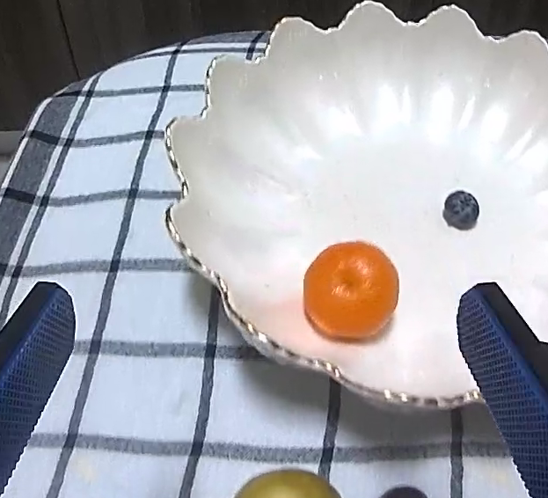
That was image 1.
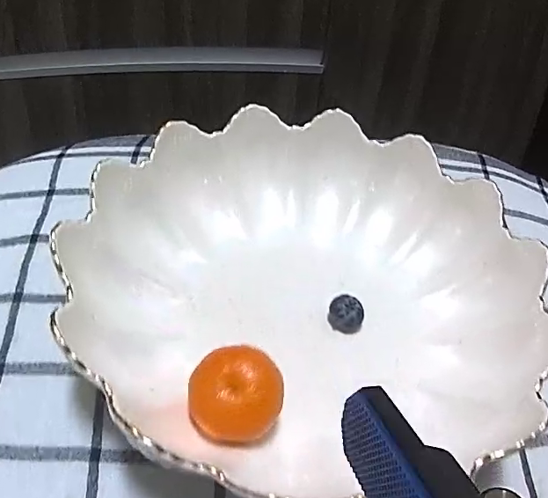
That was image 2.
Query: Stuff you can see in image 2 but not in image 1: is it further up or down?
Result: Up
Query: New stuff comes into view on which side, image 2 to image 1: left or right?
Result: Left
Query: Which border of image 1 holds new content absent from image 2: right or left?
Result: Left
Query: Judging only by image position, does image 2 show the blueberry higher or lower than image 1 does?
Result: Lower
